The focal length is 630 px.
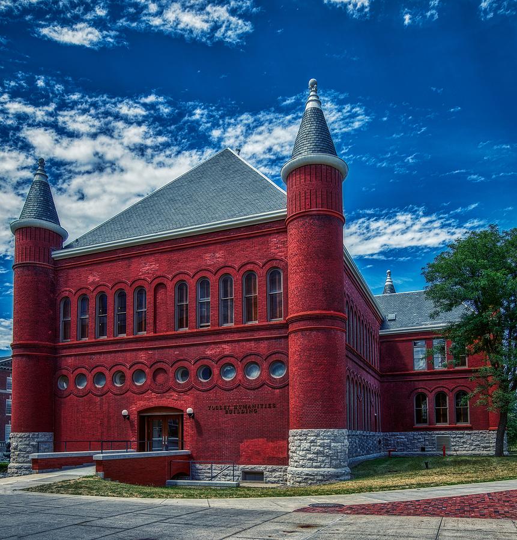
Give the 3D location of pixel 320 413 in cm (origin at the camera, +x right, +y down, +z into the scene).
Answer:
(248, 575, 2541)

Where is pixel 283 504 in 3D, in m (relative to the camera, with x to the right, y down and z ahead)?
(0.65, 6.21, 16.70)

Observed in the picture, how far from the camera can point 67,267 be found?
3434 cm

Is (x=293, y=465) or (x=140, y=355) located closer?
(x=293, y=465)

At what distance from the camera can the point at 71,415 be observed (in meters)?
32.5

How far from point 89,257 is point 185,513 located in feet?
69.5

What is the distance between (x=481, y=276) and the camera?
34.0 m

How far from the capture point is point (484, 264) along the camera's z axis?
3338 cm

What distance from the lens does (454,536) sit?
38.4 feet

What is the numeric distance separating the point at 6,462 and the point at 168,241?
17.3 meters

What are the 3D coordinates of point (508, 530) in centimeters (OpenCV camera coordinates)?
(484, 505, 1224)

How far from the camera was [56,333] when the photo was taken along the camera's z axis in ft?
111

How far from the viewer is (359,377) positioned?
36688mm

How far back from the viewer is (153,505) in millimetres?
16422

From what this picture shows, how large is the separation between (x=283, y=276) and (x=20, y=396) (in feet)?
50.6

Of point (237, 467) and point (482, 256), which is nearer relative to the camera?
point (237, 467)

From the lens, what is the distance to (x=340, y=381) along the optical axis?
2614 cm

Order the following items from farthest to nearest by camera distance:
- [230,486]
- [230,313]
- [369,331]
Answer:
1. [369,331]
2. [230,313]
3. [230,486]

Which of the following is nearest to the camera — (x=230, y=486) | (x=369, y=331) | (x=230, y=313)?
(x=230, y=486)

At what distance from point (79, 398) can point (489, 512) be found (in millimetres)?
23096

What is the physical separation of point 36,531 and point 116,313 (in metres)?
20.2

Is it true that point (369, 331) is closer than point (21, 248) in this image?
No

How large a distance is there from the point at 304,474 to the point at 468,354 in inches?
594
